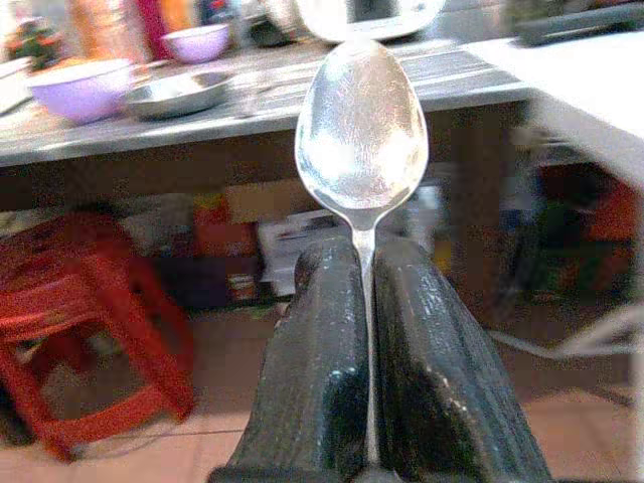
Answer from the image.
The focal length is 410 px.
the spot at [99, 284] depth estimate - 0.825 m
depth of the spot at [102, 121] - 0.597 m
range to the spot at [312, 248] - 0.099 m
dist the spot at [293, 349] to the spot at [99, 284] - 0.886 m
